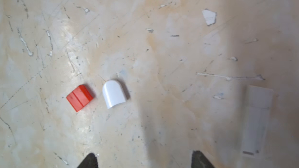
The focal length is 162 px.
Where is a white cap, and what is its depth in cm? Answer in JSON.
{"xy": [114, 94], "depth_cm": 13.8}
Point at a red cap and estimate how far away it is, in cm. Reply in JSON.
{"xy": [80, 97], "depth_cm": 14.0}
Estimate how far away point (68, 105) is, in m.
0.15
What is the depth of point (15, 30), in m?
0.15
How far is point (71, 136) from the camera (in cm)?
14.9
